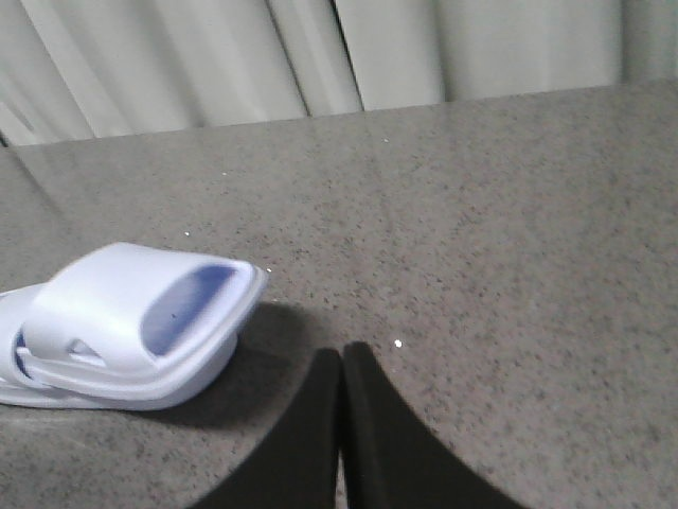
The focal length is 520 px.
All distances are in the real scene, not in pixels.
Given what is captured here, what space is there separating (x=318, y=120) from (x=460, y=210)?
0.885ft

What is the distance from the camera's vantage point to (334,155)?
1.747ft

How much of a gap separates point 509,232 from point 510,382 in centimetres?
12.4

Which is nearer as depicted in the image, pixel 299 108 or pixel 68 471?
pixel 68 471

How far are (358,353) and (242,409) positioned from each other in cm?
22.7

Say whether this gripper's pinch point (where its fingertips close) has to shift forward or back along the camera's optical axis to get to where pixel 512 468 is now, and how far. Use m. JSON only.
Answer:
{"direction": "forward", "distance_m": 0.125}

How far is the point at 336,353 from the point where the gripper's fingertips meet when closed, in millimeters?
12

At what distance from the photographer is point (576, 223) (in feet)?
1.166

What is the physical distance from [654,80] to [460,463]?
514 millimetres

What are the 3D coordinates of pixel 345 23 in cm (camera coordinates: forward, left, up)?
(54.1, -0.3, 22.8)

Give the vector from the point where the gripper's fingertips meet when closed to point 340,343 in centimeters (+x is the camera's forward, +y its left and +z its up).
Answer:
(21.5, 0.2, -3.2)

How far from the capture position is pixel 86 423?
1.117 feet

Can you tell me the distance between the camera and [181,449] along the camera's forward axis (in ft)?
0.995

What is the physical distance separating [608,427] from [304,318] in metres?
0.192

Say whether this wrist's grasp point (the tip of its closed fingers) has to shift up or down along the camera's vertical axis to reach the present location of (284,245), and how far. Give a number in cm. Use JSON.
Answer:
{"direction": "up", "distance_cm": 3.0}

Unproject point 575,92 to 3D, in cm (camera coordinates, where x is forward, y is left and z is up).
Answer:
(49.4, -22.0, 14.2)

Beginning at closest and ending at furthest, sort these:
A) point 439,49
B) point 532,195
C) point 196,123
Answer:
1. point 532,195
2. point 439,49
3. point 196,123

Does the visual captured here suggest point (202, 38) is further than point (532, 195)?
Yes

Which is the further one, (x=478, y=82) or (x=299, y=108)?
(x=299, y=108)

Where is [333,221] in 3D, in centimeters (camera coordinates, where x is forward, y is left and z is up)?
(44.1, 0.9, 1.9)

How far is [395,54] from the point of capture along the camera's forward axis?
544mm

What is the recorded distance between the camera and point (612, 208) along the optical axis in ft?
1.171

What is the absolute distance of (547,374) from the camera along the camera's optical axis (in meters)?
0.274

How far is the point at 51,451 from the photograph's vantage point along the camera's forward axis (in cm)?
33.0

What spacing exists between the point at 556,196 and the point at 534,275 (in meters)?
0.084

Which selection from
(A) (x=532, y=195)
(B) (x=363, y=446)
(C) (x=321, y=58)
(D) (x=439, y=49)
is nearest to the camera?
(B) (x=363, y=446)

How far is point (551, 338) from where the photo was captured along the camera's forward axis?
0.955ft
